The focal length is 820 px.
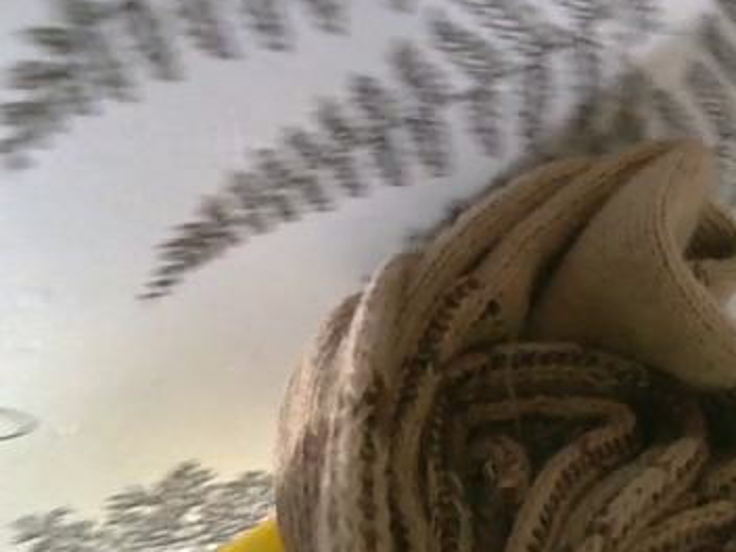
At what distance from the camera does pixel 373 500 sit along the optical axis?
69mm

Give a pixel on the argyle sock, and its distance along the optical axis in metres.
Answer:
(546, 442), 0.081 metres

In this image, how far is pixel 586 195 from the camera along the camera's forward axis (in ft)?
0.260

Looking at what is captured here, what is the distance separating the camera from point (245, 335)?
8.6 centimetres

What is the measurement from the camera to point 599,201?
0.262 feet

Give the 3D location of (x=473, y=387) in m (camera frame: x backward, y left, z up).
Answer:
(-0.081, -0.011, -0.011)

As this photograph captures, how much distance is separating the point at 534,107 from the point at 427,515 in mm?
39

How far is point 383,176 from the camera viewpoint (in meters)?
0.078

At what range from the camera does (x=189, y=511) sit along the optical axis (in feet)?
0.332

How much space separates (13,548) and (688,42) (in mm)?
91

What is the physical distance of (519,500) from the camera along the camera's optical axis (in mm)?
76

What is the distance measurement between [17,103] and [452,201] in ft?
0.130

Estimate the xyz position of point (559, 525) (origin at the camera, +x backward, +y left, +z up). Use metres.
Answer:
(-0.073, -0.017, -0.023)

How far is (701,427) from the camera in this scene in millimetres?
79
